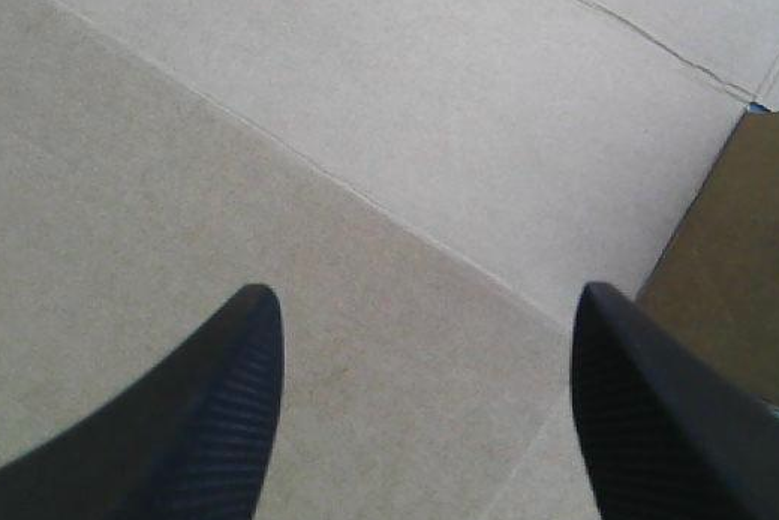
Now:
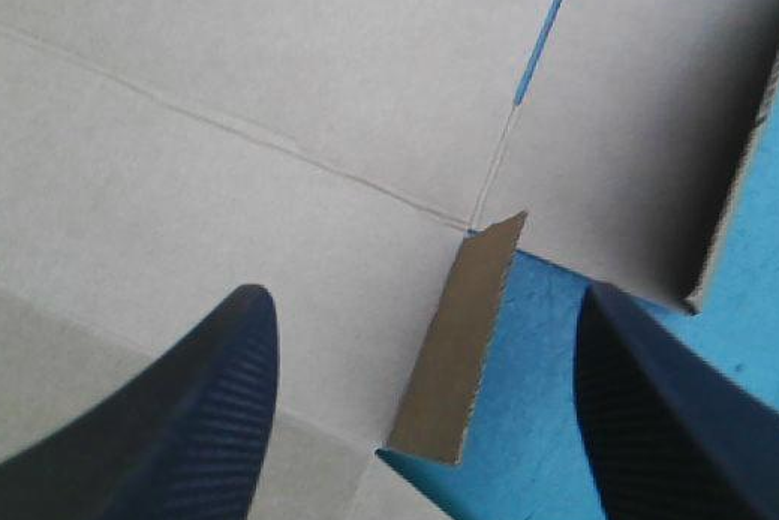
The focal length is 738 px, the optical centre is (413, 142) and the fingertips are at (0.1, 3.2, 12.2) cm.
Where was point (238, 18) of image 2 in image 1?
out of view
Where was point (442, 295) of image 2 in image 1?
[706, 180]
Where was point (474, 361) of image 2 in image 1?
out of view
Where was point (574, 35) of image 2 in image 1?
out of view
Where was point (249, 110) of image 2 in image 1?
out of view
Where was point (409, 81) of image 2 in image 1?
out of view
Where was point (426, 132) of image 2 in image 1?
out of view
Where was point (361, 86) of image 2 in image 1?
out of view
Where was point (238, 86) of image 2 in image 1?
out of view
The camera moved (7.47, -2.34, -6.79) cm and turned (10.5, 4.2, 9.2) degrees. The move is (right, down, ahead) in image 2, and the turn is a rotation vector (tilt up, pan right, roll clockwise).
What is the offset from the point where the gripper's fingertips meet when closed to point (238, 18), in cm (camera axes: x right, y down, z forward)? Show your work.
Same point in image 1: out of view, so can't triangulate
Depth: about 35.6 cm
Right of the camera = (x - centre x) * depth / focal length = (238 - 413) * 35.6 / 738 = -8.4 cm
Down from the camera = (y - centre y) * depth / focal length = (18 - 142) * 35.6 / 738 = -6.0 cm
From the fingertips = (right, down, depth) - fingertips = (-8.4, -6.0, 35.6) - (0.1, 3.2, 12.2) = (-8.5, -9.2, 23.4) cm
If I closed now, would that point be between the fingertips? no
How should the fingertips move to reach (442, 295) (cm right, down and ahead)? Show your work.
Same point in image 1: (706, 180)
Lens distortion: small
Corrected for the turn = (706, 180) rotated by (-10.5, -4.2, -9.2) degrees = (663, 272)
Shift in x = 663 - 442 = 221 px
Pixels from centre = 663 - 413 = 250 px
Depth = (focal length * move right - pixels from centre * move ahead) / shift = (738 * 7.47 - 250 * (-6.79)) / 221 = (5512.86 - (-1697.5)) / 221 = 7210.36 / 221 = 32.6 cm
Right of the camera = (x - centre x) * depth / focal length = (442 - 413) * 32.6 / 738 = 1.3 cm
Down from the camera = (y - centre y) * depth / focal length = (295 - 142) * 32.6 / 738 = 6.8 cm
From the fingertips = (right, down, depth) - fingertips = (1.3, 6.8, 32.6) - (0.1, 3.2, 12.2) = (1.2, 3.6, 20.4) cm
If I closed now, would that point be between the fingertips? no
